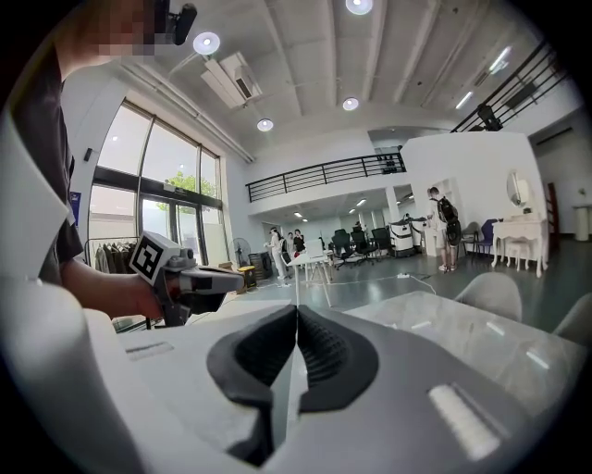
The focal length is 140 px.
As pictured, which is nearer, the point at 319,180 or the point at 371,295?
the point at 371,295

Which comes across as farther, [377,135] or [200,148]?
[377,135]

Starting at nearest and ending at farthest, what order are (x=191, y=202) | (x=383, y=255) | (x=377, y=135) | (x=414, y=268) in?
(x=414, y=268), (x=191, y=202), (x=383, y=255), (x=377, y=135)

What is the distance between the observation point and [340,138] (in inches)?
185.77

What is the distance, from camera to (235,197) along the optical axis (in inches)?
180.56

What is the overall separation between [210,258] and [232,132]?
4757 mm

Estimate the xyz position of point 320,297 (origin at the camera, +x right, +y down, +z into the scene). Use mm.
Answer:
(424, 1137, 2415)

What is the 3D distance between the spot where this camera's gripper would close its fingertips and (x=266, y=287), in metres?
3.769

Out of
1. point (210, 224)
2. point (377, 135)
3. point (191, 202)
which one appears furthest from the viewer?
point (377, 135)

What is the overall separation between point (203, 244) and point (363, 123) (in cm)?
716.7

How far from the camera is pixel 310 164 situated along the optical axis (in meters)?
4.971

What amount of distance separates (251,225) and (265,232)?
1.174 m

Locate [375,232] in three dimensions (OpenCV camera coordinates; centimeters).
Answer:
(248.1, -9.5, 411.0)

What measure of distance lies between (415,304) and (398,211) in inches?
197.93

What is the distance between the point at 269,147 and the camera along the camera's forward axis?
17.120 ft

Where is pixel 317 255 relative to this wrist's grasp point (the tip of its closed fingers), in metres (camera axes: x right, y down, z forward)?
(0.334, 0.257, 2.103)

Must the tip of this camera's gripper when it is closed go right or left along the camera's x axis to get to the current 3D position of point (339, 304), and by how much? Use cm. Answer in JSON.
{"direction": "right", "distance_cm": 67.9}

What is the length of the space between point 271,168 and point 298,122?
7.636 feet

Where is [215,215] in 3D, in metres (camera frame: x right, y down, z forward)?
(-2.623, -0.655, 4.035)

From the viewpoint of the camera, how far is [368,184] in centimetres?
444.8

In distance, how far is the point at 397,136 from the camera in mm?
5334

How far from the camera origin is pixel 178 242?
2.585 m

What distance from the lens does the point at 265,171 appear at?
5.324 m

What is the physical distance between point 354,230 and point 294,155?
143.98 inches

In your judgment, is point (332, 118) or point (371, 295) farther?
point (332, 118)

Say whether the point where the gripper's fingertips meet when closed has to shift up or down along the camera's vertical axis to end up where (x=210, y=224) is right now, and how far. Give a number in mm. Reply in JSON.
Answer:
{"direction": "up", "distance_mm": 386}

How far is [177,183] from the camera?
2.736 metres
